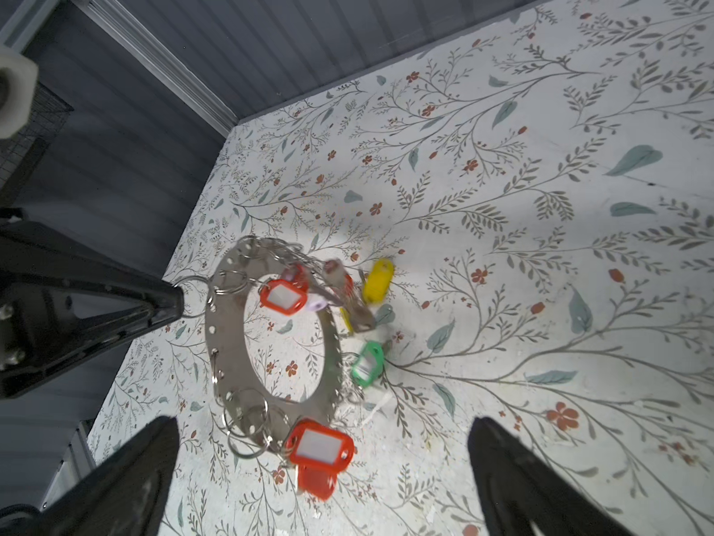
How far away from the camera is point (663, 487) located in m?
0.18

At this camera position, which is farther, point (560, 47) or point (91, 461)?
point (91, 461)

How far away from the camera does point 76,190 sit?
0.54 metres

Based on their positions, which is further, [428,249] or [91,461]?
[91,461]

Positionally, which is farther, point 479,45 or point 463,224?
point 479,45

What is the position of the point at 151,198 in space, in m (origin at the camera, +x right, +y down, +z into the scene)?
(-0.484, -0.152, 0.652)

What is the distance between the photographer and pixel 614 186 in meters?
0.25

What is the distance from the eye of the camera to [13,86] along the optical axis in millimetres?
104

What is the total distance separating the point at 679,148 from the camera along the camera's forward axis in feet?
0.78

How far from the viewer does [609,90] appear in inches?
10.89

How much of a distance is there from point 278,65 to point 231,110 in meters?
0.24

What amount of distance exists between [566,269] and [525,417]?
0.348 ft

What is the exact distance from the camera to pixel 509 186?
0.951 ft

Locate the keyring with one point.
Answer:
(227, 358)

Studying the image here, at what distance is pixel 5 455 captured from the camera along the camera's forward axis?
49.6 centimetres

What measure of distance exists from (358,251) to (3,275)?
288 mm

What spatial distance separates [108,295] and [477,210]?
0.954ft

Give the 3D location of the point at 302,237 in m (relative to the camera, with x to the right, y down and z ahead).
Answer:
(-0.080, -0.041, 0.418)
